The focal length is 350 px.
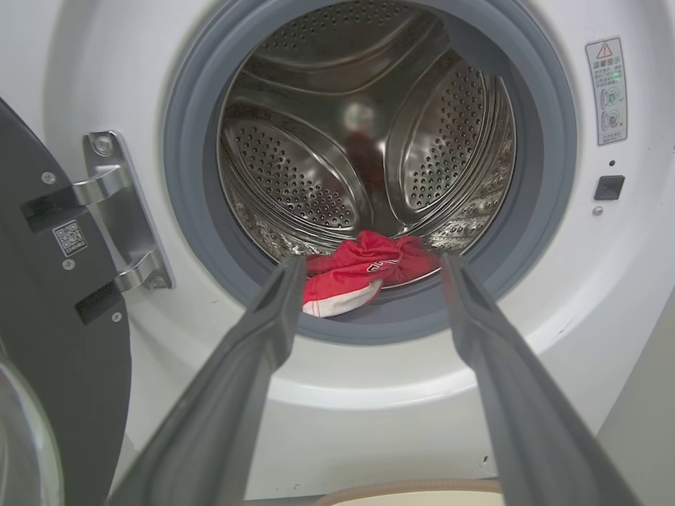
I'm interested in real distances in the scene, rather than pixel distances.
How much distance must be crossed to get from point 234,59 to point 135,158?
11.2cm

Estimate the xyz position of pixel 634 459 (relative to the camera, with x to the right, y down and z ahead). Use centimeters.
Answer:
(48.8, 34.4, 50.8)

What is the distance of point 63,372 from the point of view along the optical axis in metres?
0.254

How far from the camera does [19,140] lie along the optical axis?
215 mm

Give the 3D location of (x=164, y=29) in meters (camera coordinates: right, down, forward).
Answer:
(-0.116, -0.150, 0.238)

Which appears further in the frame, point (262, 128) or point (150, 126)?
point (262, 128)

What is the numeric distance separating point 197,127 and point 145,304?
182 millimetres

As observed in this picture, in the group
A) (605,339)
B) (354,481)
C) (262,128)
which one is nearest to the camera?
(605,339)

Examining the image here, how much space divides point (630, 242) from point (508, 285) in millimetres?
118

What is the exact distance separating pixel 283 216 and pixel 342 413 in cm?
43.1

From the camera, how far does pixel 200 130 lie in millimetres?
273

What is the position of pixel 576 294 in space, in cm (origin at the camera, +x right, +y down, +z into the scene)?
(24.7, 4.4, 33.3)

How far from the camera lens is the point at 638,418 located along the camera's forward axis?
0.560 m

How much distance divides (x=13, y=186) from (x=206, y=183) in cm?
12.0

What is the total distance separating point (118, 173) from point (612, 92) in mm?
388

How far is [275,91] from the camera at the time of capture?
598 mm

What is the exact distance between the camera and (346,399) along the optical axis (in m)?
0.412

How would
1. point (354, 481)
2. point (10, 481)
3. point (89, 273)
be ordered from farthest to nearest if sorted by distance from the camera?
point (354, 481) → point (89, 273) → point (10, 481)

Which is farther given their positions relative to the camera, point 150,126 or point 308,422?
point 308,422

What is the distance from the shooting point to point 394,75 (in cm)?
58.3

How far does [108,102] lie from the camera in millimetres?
264

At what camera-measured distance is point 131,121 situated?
271 millimetres
